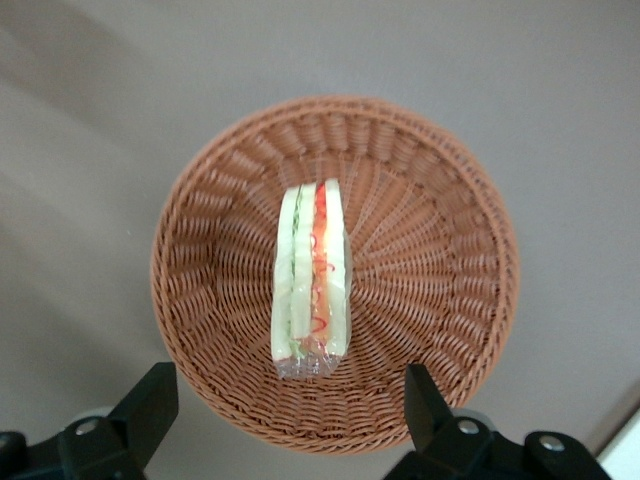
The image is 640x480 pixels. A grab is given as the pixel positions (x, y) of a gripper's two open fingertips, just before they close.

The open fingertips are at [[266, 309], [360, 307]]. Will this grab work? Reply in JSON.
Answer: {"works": true}

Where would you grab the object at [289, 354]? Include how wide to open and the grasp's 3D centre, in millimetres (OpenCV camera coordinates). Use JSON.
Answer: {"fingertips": [[259, 274], [363, 264]], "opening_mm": 73, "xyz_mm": [-8, 17, 269]}

